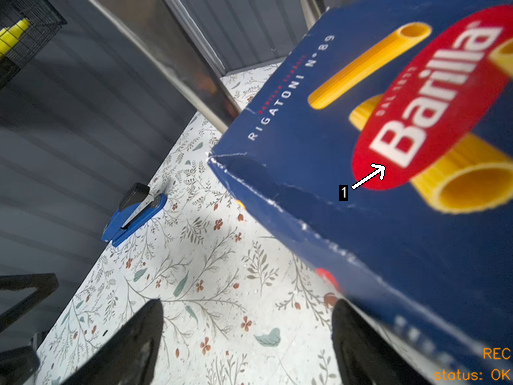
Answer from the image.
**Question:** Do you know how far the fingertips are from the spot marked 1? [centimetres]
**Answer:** Around 7.8 centimetres, I'd say.

